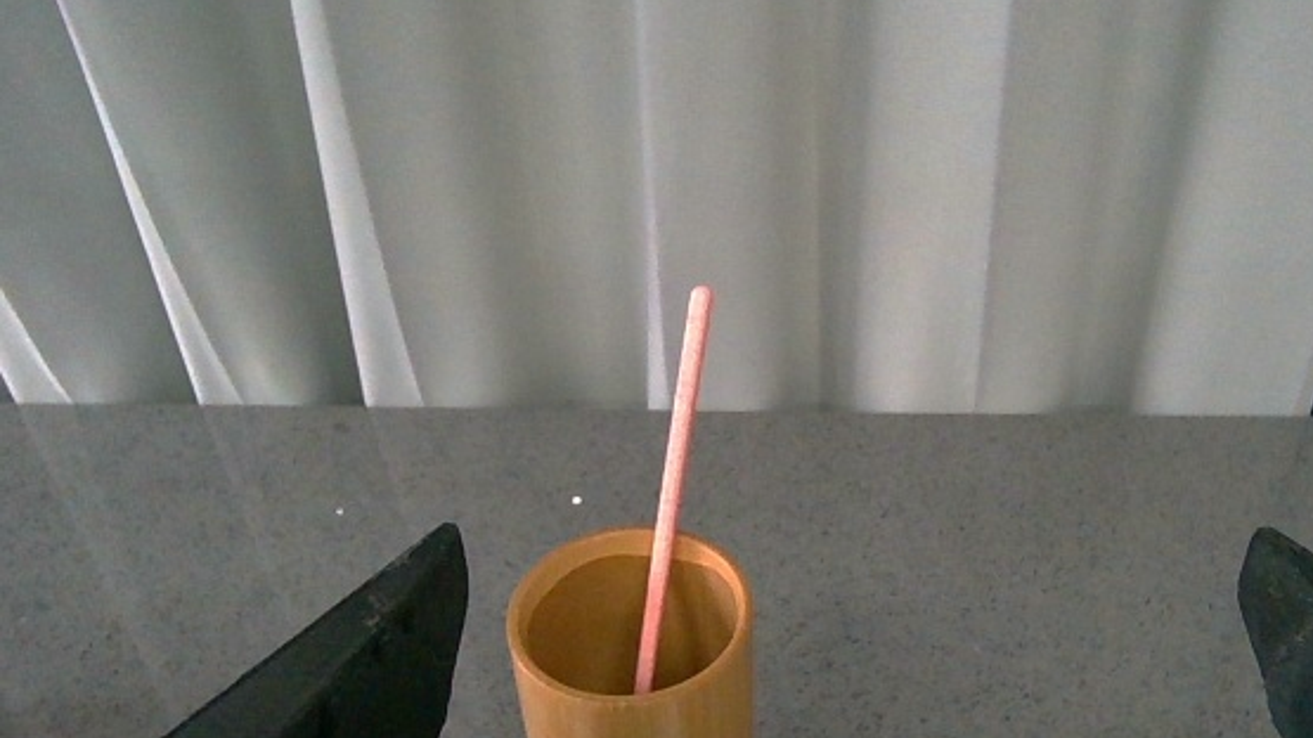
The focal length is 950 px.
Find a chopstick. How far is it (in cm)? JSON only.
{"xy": [675, 474], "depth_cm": 33.6}
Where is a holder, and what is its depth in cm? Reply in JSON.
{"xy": [635, 720], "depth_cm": 28.1}
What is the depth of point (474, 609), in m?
0.492
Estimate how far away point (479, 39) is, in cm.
54.5
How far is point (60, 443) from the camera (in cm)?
62.7
